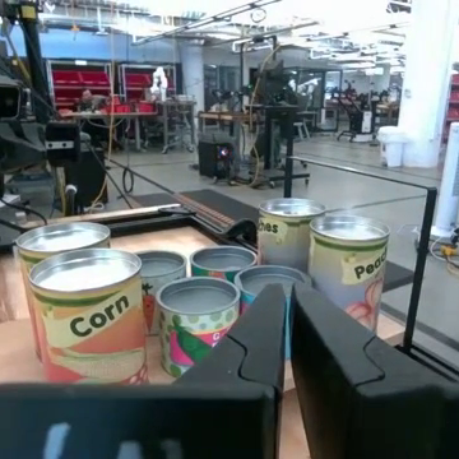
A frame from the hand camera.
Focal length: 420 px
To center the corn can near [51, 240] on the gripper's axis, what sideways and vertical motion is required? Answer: Left by 16 cm and down by 6 cm.
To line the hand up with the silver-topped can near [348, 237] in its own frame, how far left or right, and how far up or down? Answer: Right by 7 cm and down by 7 cm.
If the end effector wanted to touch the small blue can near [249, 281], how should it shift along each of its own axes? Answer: Left by 1 cm, down by 11 cm and forward by 23 cm.
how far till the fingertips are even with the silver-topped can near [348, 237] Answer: Around 22 cm.
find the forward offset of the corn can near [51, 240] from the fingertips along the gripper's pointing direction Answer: Around 20 cm.
